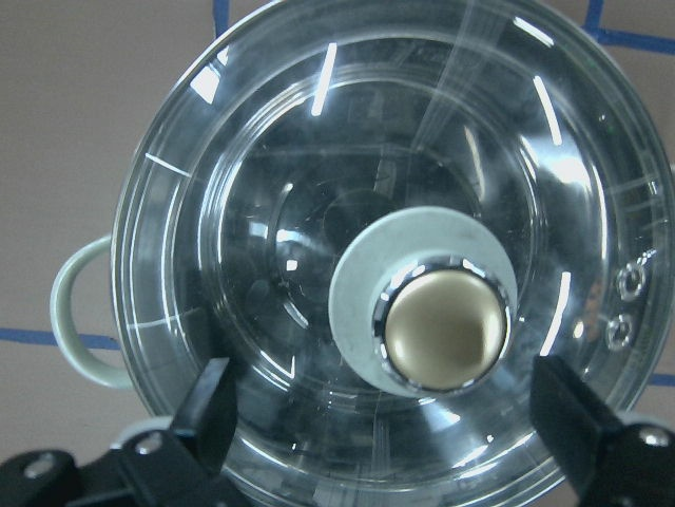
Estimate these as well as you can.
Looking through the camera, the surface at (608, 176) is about 0.217 metres away.
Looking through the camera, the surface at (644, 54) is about 0.333 metres away.
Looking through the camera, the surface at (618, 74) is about 0.194 metres away.
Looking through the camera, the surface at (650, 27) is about 0.330 metres away.
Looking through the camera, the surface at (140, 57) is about 0.313 metres away.
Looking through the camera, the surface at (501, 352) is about 0.154 metres away.
